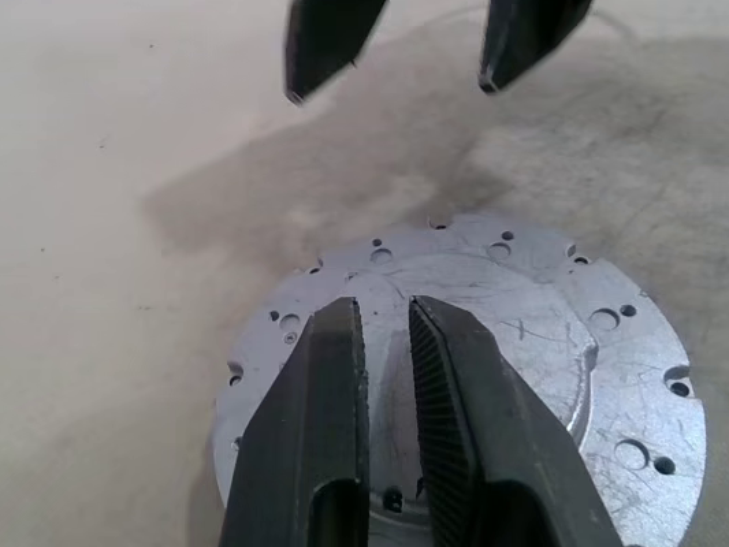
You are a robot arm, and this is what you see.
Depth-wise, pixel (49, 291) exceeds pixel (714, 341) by 6 centimetres.
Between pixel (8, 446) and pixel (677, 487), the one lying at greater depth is pixel (8, 446).
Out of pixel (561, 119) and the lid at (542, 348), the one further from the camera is pixel (561, 119).
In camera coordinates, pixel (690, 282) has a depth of 16 centimetres.
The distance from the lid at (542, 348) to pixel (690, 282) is 8 centimetres.
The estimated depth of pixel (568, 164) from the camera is 20 centimetres.
